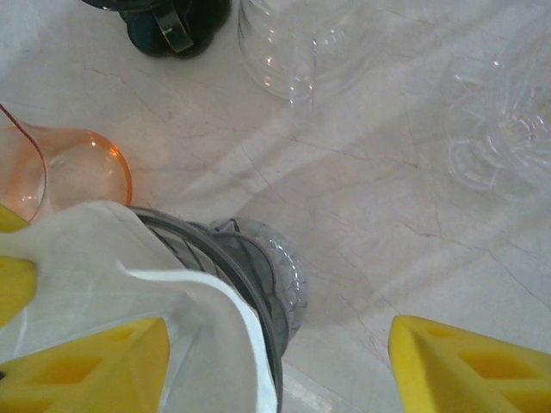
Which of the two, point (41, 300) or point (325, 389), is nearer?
point (41, 300)

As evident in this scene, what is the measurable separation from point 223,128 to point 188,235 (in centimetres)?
19.0

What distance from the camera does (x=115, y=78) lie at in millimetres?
295

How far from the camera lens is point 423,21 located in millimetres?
266

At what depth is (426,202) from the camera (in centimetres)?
26.1

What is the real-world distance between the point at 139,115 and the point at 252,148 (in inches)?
4.08

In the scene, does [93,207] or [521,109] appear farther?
[521,109]

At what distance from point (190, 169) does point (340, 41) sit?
16.1 centimetres

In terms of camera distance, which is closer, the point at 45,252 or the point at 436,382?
the point at 436,382

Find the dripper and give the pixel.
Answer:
[268, 268]

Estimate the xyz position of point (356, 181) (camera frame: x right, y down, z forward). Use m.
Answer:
(0.068, -0.021, 0.268)

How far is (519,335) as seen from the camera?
0.25 m

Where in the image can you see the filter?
[113,275]

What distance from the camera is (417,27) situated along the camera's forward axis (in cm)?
26.7

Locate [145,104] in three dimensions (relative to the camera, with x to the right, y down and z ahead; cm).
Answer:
(-10.9, -8.9, 29.1)

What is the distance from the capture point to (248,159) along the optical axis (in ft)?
0.91

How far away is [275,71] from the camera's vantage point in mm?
279

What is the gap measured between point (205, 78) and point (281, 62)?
65 millimetres

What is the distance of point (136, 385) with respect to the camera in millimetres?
74
